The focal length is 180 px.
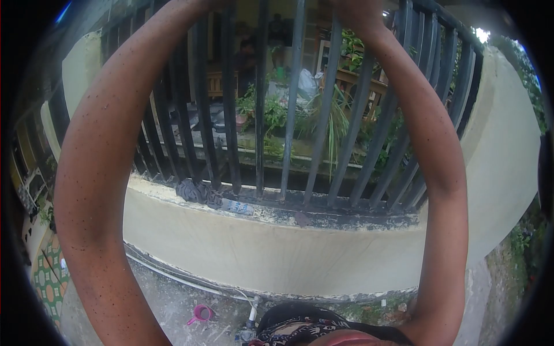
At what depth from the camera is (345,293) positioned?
939mm

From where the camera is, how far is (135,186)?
0.477 meters

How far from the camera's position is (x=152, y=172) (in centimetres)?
49.4

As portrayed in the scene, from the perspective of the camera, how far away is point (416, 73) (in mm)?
154

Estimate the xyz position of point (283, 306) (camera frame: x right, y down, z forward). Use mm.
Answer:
(7, 454, 498)

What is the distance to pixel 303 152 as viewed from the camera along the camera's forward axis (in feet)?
5.126

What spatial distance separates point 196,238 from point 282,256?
32.5cm

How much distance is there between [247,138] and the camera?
163.8 cm

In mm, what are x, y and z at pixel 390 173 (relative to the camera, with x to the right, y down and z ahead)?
(269, -5, 379)

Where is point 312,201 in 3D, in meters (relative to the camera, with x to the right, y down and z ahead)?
(0.083, 0.068, 0.470)

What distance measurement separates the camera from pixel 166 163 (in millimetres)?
475

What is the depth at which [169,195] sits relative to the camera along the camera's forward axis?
48.4 cm

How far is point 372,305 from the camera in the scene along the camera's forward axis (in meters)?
1.075
